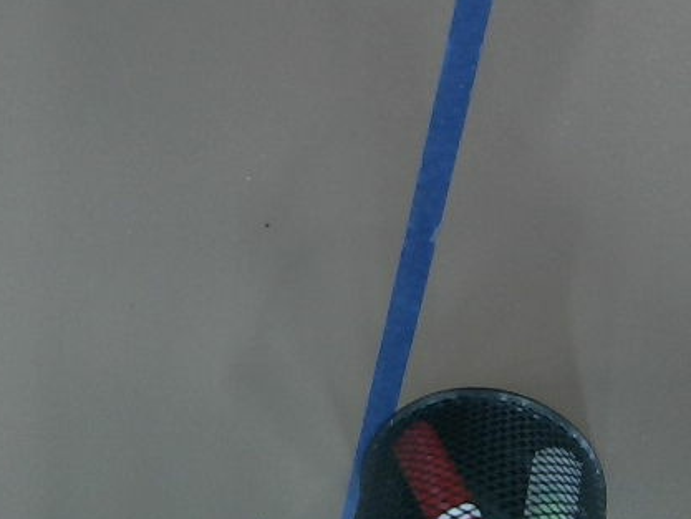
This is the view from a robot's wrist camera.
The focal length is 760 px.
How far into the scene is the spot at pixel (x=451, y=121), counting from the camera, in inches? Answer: about 8.7 in
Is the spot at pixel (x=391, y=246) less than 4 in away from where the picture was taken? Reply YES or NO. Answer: NO
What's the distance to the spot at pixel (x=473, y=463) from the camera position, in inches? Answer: about 9.0 in
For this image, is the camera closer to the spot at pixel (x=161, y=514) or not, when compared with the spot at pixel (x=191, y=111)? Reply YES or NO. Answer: NO
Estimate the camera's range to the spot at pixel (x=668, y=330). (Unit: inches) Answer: about 9.1 in
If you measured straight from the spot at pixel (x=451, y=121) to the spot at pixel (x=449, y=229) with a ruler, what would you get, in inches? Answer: about 1.3 in
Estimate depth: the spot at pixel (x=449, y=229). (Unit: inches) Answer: about 9.2 in
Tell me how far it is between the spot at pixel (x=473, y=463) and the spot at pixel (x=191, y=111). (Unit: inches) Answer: about 5.4 in
